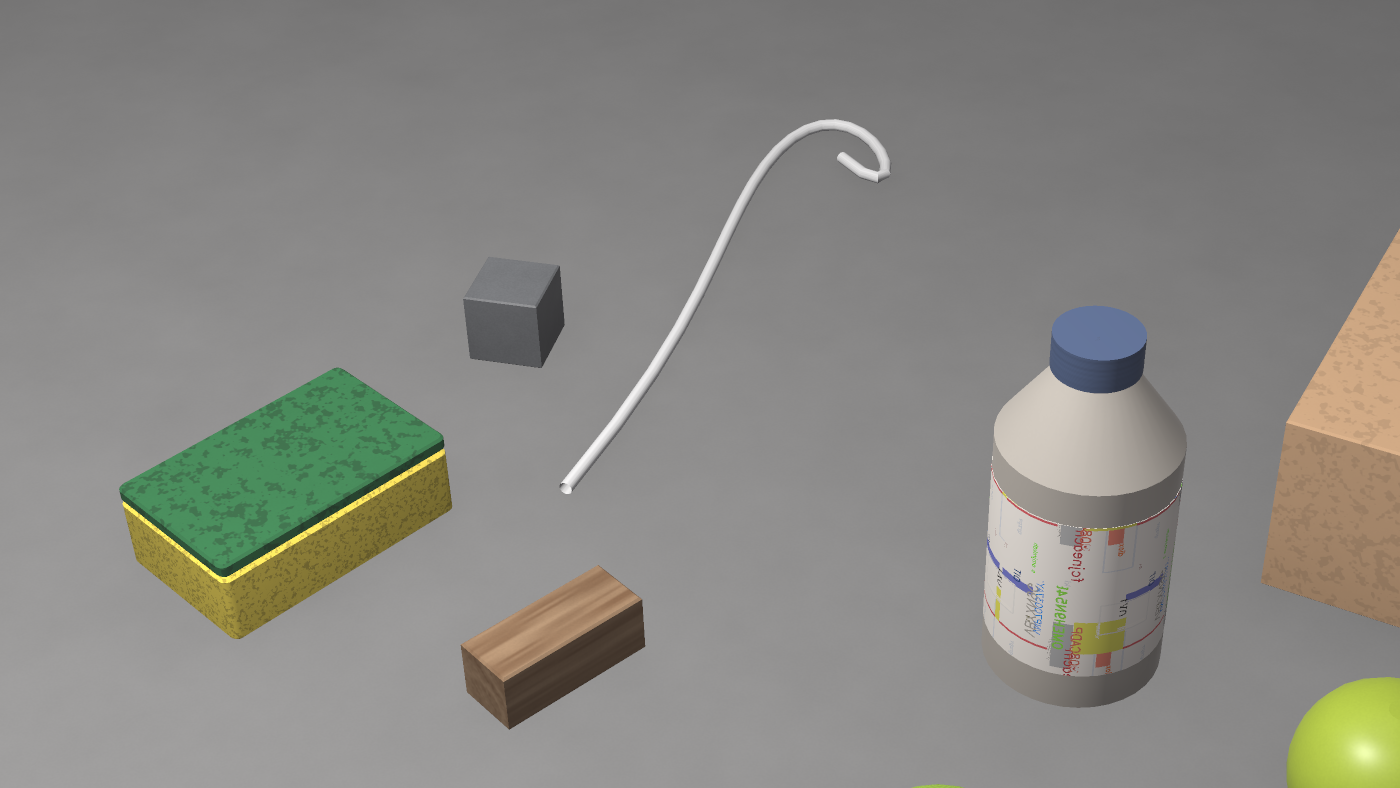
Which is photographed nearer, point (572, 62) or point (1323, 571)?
point (1323, 571)

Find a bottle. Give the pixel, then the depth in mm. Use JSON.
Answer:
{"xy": [1082, 519], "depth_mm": 719}

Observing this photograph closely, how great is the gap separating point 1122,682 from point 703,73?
1.550 feet

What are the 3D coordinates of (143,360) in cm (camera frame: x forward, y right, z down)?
(95.1, -23.6, -1.4)

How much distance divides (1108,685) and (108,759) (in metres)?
0.34

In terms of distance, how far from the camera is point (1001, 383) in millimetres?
918

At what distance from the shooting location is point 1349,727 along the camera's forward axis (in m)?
0.69

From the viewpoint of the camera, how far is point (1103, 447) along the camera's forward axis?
71.2cm

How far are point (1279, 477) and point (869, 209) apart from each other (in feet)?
0.97

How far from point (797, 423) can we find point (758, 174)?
18.3cm

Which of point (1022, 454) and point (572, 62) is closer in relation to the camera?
point (1022, 454)

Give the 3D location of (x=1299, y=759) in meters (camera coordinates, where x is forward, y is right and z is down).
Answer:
(0.696, 0.186, 0.114)

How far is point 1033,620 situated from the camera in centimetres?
75.3

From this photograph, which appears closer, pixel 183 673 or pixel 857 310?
pixel 183 673

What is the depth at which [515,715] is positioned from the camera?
0.77 metres

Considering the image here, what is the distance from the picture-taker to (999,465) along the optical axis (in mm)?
735

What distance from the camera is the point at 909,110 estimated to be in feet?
3.60

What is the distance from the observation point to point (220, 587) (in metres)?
0.79
